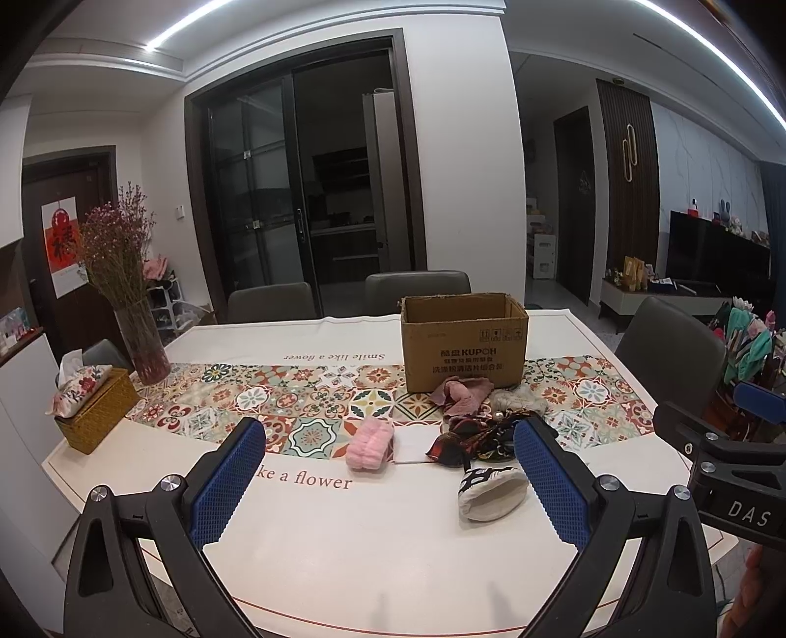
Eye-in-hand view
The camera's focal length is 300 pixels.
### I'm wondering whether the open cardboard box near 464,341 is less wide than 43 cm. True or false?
true

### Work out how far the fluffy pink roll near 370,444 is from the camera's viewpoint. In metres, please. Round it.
0.43

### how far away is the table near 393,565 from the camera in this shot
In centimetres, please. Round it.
28

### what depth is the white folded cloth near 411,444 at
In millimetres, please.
466

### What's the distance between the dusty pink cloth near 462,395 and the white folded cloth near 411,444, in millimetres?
119

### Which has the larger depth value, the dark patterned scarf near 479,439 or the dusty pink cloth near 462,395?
dusty pink cloth

